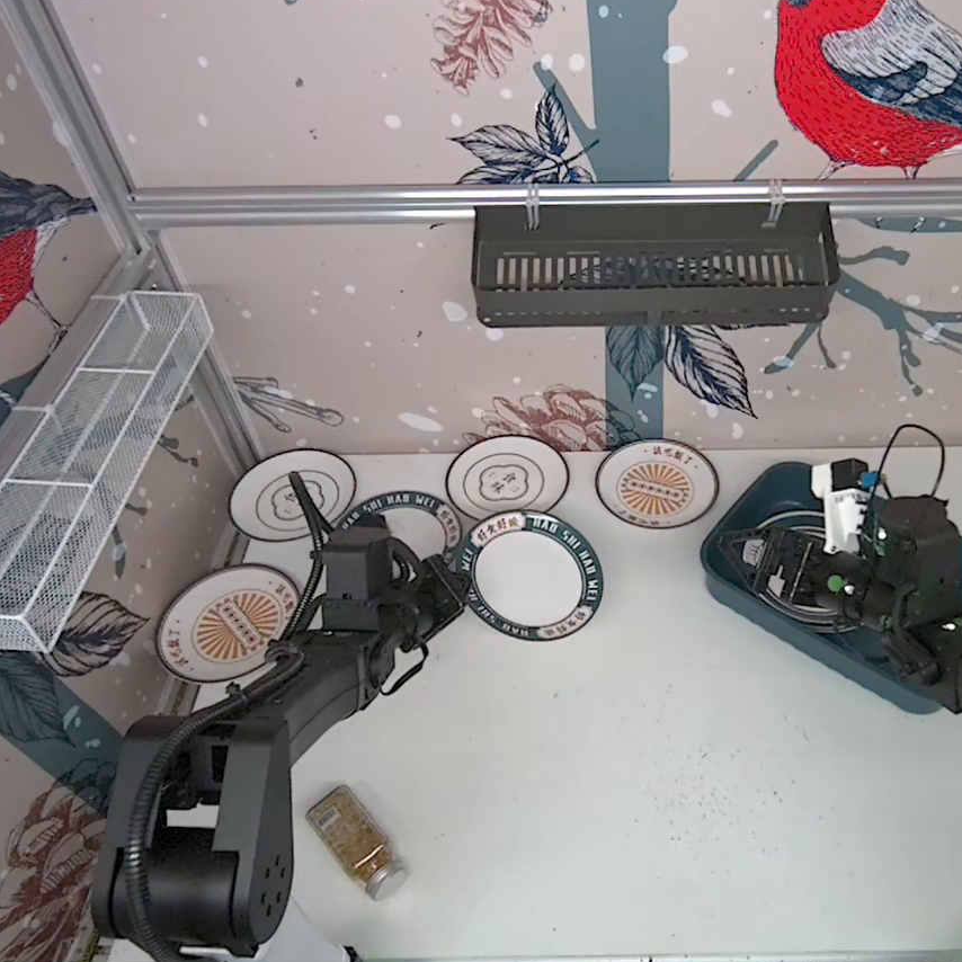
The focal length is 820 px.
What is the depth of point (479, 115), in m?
0.900
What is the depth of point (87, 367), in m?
0.830
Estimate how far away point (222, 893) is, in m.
0.459
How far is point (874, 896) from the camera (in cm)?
84.8
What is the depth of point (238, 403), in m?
1.191
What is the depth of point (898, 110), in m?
0.900
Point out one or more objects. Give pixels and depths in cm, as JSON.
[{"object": "spice jar with granules", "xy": [346, 822], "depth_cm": 83.3}, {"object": "aluminium horizontal frame bar", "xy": [141, 198], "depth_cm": 93.5}, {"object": "black hanging wire basket", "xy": [531, 266], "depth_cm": 95.3}]
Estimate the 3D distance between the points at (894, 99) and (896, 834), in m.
0.795
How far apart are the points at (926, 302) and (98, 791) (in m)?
1.161
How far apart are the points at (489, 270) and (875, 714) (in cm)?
68.8
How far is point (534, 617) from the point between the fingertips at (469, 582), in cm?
8.6
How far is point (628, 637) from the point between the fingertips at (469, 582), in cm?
21.3
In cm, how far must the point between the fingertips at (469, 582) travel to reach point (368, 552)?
22.3
